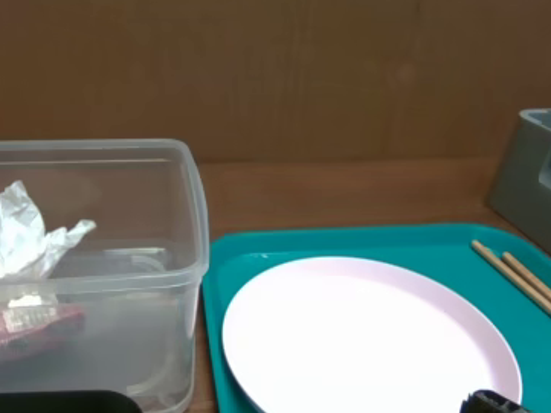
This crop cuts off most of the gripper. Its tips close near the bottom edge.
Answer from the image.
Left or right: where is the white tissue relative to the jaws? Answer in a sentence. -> Relative to my fingers, the white tissue is on my left.
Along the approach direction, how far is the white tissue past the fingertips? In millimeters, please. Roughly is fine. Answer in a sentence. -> The approach depth from the fingertips to the white tissue is about 231mm.
